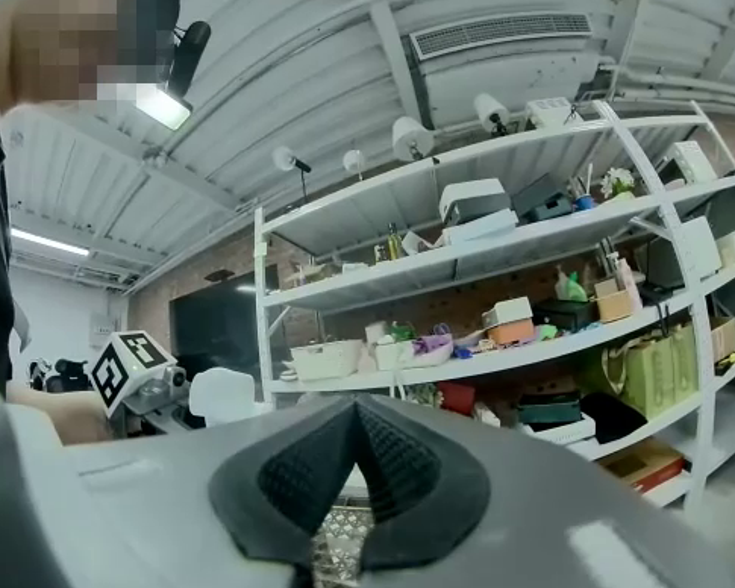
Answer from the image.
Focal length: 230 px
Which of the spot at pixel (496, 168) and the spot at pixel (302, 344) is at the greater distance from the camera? The spot at pixel (302, 344).
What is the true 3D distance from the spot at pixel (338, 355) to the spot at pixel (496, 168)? 1095 mm.
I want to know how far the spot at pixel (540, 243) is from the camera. 815 mm.
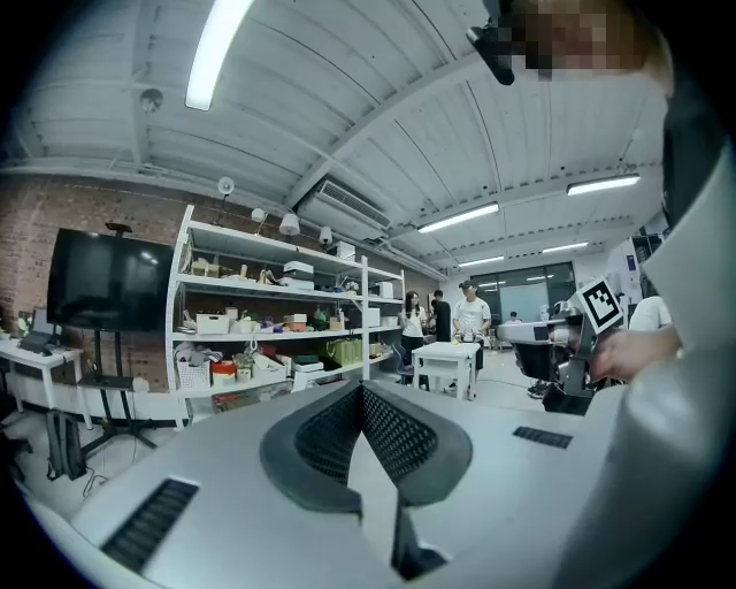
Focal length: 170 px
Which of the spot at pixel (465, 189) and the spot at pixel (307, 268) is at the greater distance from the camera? The spot at pixel (465, 189).
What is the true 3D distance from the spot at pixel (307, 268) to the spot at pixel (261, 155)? 1365 mm.
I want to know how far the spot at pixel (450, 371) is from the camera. 1650 mm.
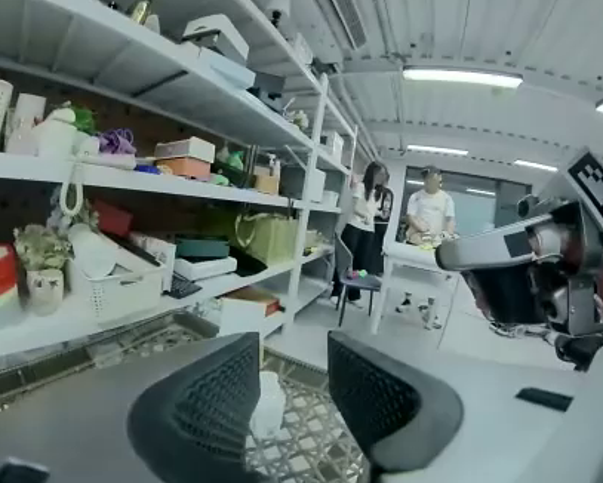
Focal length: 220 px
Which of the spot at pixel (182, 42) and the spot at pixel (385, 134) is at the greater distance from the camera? The spot at pixel (385, 134).
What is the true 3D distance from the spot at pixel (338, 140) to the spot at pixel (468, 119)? 2785 mm.
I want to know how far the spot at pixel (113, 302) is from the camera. 494 mm.
